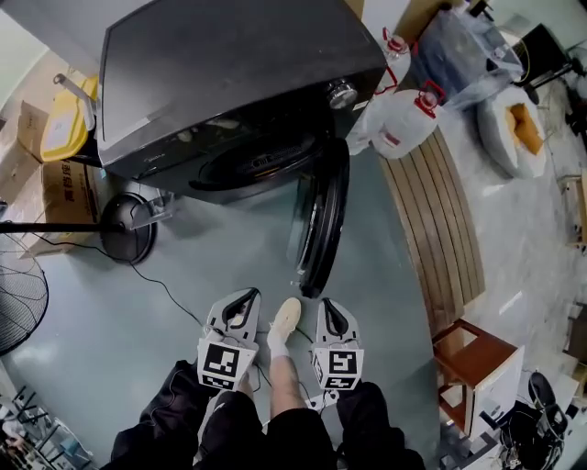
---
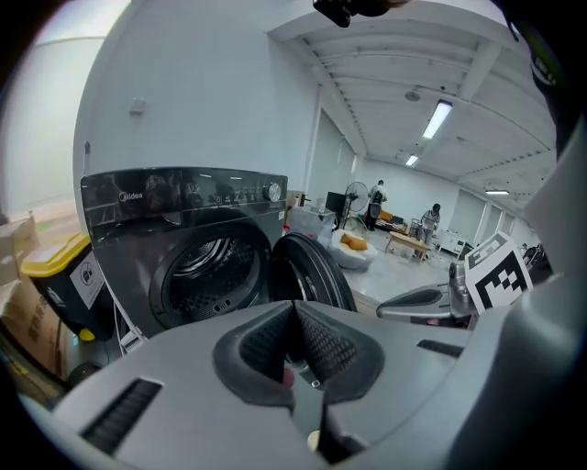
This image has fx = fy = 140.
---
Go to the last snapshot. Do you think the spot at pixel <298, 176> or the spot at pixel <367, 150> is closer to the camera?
The closer one is the spot at pixel <298, 176>.
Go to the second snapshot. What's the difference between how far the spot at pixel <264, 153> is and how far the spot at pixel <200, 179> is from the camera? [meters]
Around 1.03 m deeper.
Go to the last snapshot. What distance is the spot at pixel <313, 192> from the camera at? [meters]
That's 2.72 m.
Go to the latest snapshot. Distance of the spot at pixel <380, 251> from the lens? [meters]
Roughly 3.06 m from the viewpoint.
